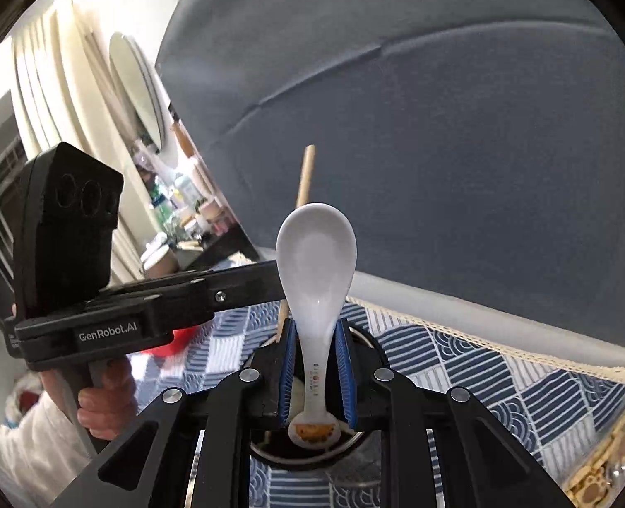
Operator: Check whether the camera can see a white ceramic spoon.
Robot: Yes.
Operator: Check whether the point at (x=258, y=478) lies at a greater depth than the point at (x=414, y=403).
Robot: Yes.
